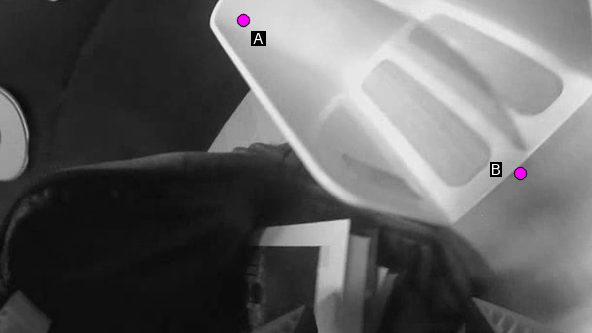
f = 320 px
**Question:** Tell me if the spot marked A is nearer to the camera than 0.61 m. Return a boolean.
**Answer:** True

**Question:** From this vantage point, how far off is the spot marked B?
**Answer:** 0.167 m

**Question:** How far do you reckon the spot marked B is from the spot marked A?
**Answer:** 0.267 m

